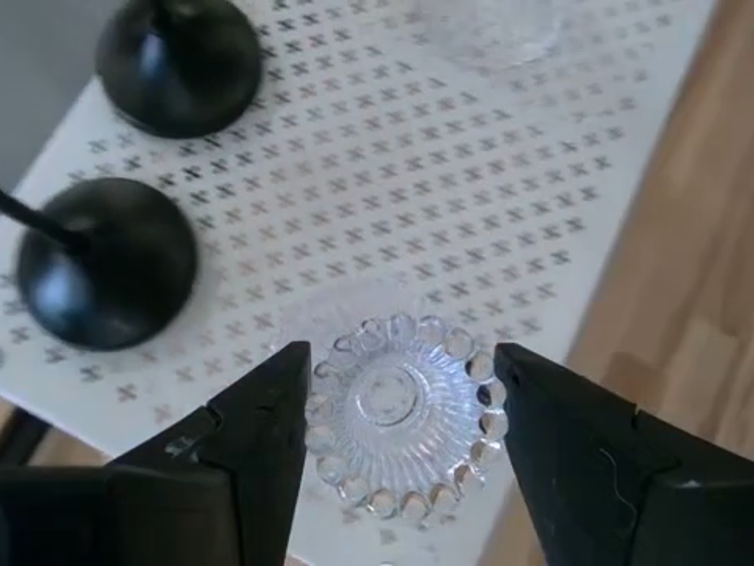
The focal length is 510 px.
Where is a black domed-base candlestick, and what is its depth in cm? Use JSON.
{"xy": [178, 49], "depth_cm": 18.9}
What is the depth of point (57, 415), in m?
0.184
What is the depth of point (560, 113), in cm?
22.0
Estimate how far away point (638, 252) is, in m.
0.379
